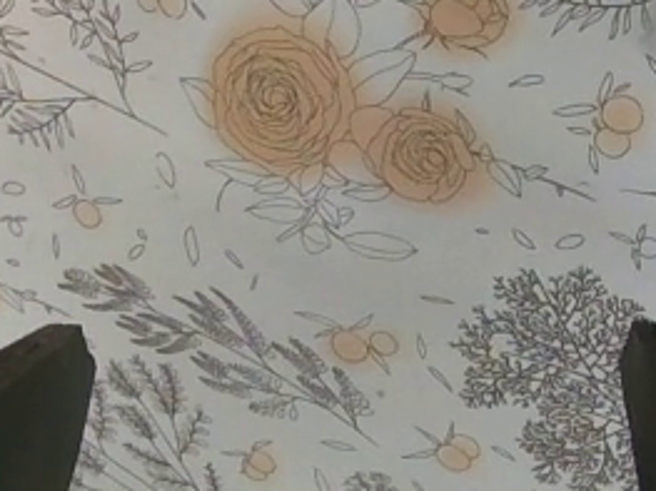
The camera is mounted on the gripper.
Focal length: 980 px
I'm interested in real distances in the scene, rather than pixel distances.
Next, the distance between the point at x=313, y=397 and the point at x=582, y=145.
11.8 centimeters
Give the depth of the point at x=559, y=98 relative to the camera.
23.8 centimeters
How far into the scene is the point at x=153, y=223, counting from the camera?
29.5 centimeters
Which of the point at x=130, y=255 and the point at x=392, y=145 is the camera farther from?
The point at x=130, y=255
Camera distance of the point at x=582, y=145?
24.2 centimeters
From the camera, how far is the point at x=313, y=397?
30.7 centimeters
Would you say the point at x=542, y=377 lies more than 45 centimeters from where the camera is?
No
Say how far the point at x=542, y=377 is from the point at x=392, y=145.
7.9 centimeters
